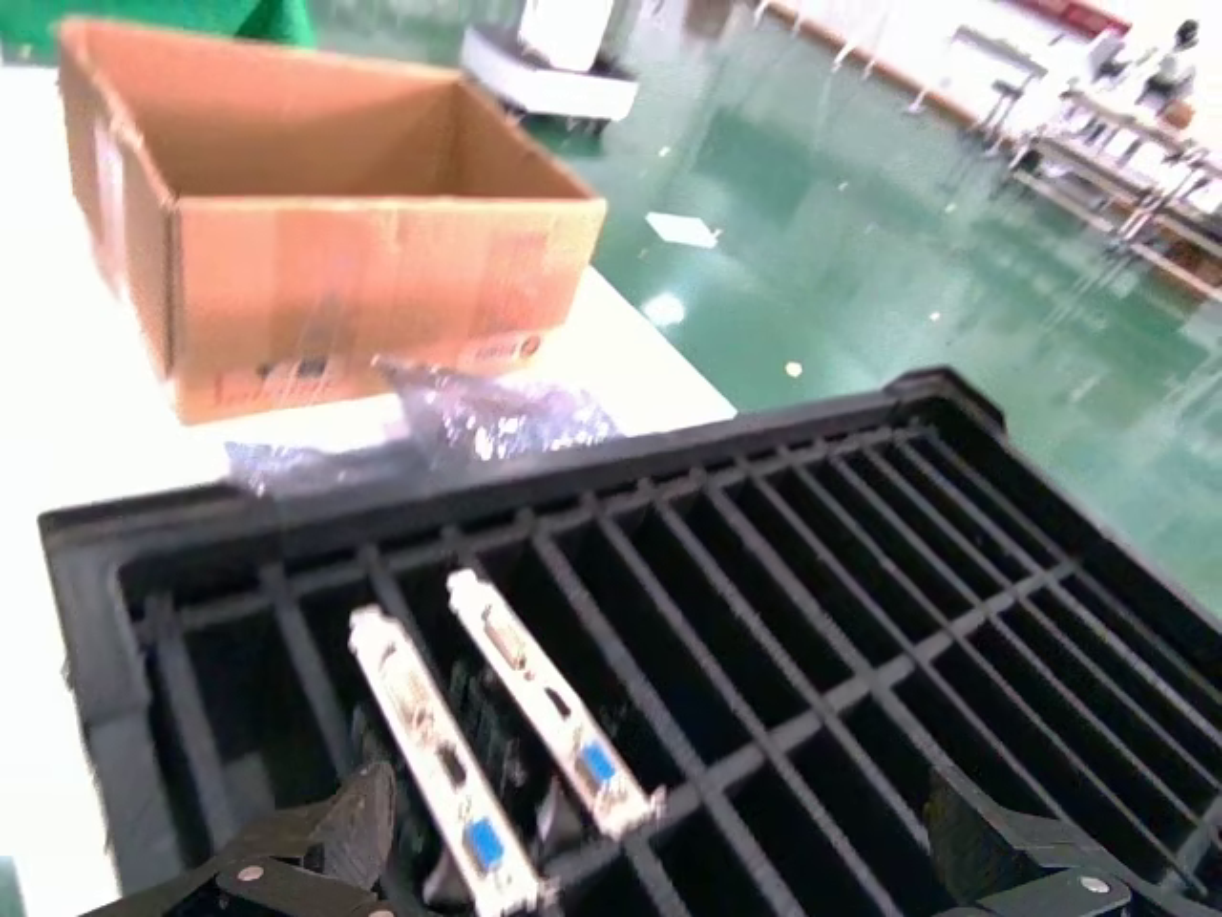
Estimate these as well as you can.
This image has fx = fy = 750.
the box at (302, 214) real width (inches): 14.2
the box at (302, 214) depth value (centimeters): 43.0
